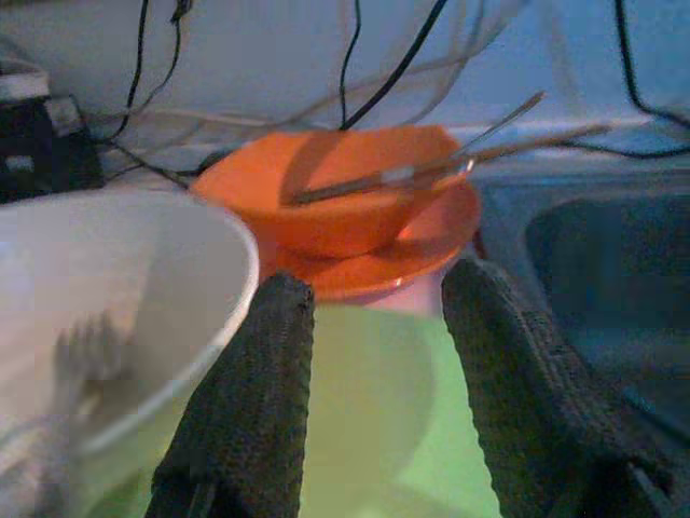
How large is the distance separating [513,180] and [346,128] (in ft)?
0.562

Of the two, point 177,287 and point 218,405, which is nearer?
point 218,405

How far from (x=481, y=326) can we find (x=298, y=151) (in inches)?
12.84

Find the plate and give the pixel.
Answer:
(367, 400)

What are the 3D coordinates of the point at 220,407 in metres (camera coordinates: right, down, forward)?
(-0.018, 0.020, 0.061)

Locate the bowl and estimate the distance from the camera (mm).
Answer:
(120, 292), 205 mm

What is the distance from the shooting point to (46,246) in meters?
0.201

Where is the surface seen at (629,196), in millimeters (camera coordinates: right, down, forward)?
(245, -58, 375)

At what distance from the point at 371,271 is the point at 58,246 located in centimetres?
17.5

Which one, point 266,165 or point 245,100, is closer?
point 266,165

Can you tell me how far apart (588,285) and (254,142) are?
0.324 meters

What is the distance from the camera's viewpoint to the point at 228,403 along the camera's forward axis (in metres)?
0.062

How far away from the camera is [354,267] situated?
0.295 meters

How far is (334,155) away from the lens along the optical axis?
14.93 inches

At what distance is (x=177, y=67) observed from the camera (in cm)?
46.7

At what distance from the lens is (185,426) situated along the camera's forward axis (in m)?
0.061

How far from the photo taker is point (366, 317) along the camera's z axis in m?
0.227

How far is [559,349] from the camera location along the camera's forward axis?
6.6 centimetres

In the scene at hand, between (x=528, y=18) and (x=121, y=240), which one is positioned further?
(x=528, y=18)
